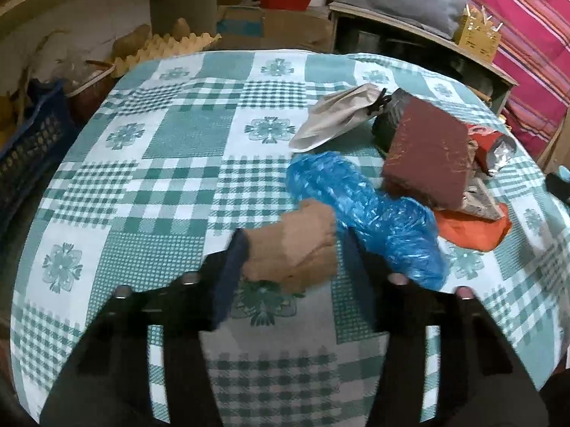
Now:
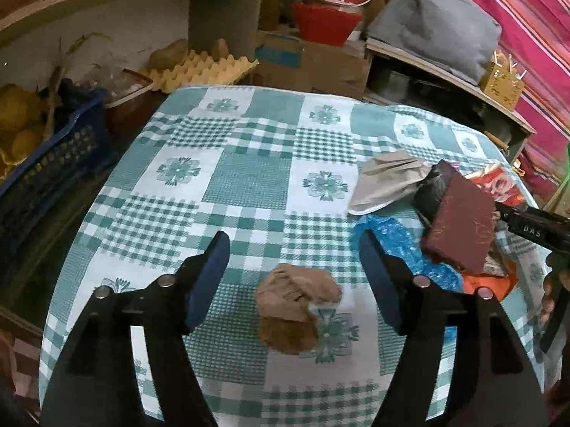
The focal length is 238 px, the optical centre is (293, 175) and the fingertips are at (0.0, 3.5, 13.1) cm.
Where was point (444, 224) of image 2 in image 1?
[402, 148]
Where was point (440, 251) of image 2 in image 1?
[399, 180]
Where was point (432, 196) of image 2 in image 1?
[388, 125]
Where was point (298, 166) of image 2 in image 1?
[241, 115]
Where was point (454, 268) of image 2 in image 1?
[421, 203]
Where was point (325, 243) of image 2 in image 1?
[264, 185]
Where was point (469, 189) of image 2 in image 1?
[433, 113]
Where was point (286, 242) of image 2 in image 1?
[221, 186]
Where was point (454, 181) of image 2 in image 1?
[413, 105]
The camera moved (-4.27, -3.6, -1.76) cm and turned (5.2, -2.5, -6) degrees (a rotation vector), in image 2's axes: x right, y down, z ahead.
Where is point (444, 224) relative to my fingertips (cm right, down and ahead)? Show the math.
Match in image 1: (402, 148)
Lens distortion: too large to triangulate
Depth by eye ≈ 16.3 cm
Right of the camera ≈ 12.4 cm
Down from the camera ≈ 4.0 cm
From the fingertips = (right, down, depth) - fingertips = (12.4, 4.0, 16.3) - (0.0, 3.5, 13.1) = (12.4, 0.5, 3.2) cm
Would closing now pinch that exact spot? no
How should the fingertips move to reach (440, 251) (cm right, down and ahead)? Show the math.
Match in image 1: (399, 180)
Lens distortion: too large to triangulate
Depth by eye ≈ 15.3 cm
Right of the camera ≈ 11.5 cm
Down from the camera ≈ 6.0 cm
From the fingertips = (right, down, depth) - fingertips = (11.5, 6.0, 15.3) - (0.0, 3.5, 13.1) = (11.5, 2.5, 2.2) cm
Would closing now pinch that exact spot? no
